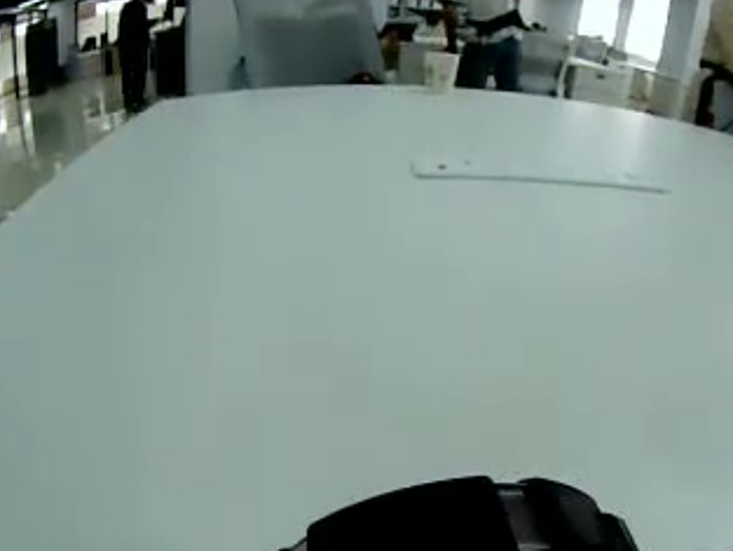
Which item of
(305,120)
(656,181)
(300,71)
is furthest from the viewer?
(300,71)

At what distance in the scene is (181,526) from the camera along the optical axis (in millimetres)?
163

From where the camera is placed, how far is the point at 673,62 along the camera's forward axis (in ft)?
16.139

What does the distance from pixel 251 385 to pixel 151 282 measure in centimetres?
13.6

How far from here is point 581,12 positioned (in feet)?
18.580

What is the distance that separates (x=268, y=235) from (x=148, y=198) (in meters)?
0.175

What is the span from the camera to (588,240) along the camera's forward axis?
379 millimetres

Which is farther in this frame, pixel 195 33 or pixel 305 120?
pixel 195 33

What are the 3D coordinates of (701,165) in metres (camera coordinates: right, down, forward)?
(0.546, -0.208, 0.685)

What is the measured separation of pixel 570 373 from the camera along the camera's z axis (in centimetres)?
23.5

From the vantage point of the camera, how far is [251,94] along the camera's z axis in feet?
3.145

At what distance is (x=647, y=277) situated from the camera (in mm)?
327

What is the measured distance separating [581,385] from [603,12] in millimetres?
7079

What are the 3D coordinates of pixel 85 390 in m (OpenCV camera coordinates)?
(-0.152, 0.053, 0.228)

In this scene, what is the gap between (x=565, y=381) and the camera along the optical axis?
0.755 feet

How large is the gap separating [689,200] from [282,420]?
539mm

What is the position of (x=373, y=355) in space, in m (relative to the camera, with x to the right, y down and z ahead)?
(0.003, 0.040, 0.250)

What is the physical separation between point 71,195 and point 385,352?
447mm

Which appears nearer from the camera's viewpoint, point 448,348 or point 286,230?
point 448,348

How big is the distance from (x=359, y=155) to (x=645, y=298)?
1.173 feet

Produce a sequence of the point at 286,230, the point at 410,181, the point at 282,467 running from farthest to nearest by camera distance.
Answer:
the point at 410,181, the point at 286,230, the point at 282,467

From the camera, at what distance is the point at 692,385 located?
0.223 m

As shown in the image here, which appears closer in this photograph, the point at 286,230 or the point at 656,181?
the point at 286,230
